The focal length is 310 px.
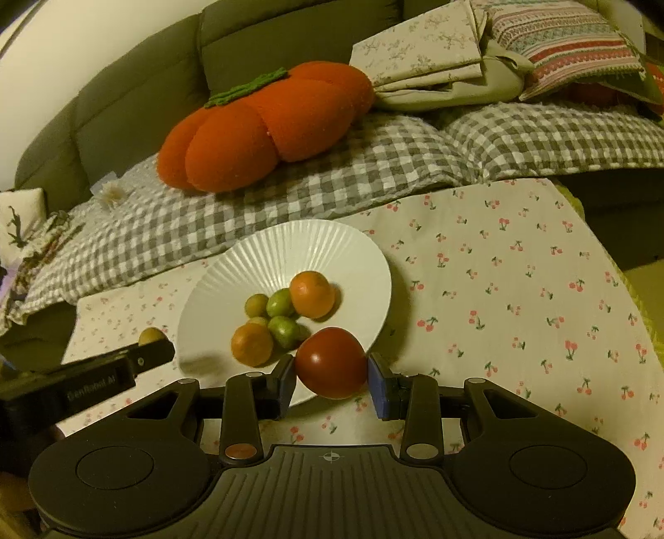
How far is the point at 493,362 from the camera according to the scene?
22.1 cm

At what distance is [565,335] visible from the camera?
0.209 metres

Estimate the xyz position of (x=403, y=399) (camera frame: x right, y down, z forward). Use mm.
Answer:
(23, 36, 94)

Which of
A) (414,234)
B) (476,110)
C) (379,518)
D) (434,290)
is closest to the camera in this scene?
(379,518)

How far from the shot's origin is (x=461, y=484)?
0.045 m

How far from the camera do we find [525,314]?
0.777ft

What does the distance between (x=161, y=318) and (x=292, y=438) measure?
0.840 ft

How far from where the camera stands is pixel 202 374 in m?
0.255

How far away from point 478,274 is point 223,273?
0.273 m

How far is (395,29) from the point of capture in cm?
48.7

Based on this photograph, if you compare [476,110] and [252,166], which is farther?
[476,110]

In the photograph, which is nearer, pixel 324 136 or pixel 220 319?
pixel 220 319

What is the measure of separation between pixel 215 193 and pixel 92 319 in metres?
0.325

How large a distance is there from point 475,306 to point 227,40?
0.935 metres

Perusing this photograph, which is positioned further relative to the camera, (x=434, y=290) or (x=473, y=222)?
(x=473, y=222)

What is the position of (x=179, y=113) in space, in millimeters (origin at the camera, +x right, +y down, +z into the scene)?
(-463, -521, 741)

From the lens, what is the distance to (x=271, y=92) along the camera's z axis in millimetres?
358

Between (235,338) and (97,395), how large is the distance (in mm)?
140

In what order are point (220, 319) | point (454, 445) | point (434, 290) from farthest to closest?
1. point (220, 319)
2. point (434, 290)
3. point (454, 445)

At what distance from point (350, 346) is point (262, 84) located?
1.384ft

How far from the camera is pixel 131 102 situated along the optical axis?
0.711 m

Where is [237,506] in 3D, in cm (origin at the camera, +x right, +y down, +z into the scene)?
(-1.6, 3.7, 4.1)

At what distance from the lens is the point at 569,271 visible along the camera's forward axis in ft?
0.787
